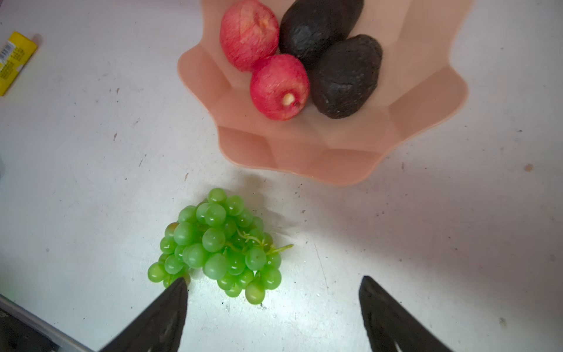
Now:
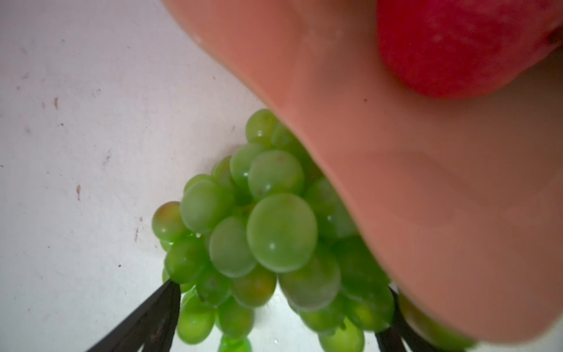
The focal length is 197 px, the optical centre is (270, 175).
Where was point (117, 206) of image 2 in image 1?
[134, 146]
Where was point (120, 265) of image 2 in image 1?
[126, 178]
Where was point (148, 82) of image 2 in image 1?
[168, 90]
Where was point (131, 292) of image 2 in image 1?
[128, 194]
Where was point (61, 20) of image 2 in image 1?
[133, 54]
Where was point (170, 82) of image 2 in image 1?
[178, 92]
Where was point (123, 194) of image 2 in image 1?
[139, 141]
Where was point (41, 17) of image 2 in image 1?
[123, 50]
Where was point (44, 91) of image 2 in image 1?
[113, 84]
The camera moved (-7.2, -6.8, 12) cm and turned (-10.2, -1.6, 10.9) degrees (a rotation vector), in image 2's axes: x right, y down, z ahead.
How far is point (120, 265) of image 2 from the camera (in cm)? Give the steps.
Match in image 1: (126, 178)
Lens distortion: small
With the camera's turn undone = (126, 178) rotated by (10.2, 1.6, -10.9) degrees = (134, 170)
Disparity in y = 170 − 265 = -95 px
Pixels from centre = 170 − 175 = -5 px
Depth = (focal length × move down − pixels from centre × move ahead) ÷ disparity = (197 × (-6.8) − (-5) × 12) ÷ (-95) = (-1339.6 − (-60)) ÷ (-95) = -1279.6 ÷ (-95) = 13.5 cm
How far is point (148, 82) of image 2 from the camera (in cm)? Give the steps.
Match in image 1: (168, 90)
Lens distortion: small, but non-square pixels can throw off triangulation
Depth by eye ≈ 13.0 cm
